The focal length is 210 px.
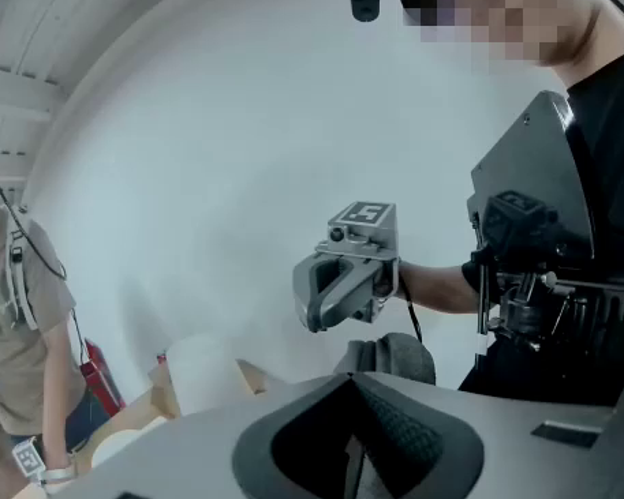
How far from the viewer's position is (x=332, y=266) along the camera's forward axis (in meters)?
0.223

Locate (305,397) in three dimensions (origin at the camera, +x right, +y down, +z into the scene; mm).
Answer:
(-5, 61, 74)

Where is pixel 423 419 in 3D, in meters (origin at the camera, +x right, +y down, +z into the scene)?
(0.034, 0.055, 0.047)

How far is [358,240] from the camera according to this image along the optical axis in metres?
0.222

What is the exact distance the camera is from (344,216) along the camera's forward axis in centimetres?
25.4

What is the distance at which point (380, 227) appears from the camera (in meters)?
0.220

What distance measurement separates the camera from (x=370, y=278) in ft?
0.611

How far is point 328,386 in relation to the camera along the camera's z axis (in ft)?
0.273

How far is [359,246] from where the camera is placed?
0.716 feet

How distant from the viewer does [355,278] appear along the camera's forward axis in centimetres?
17.9

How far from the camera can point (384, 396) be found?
0.068 m
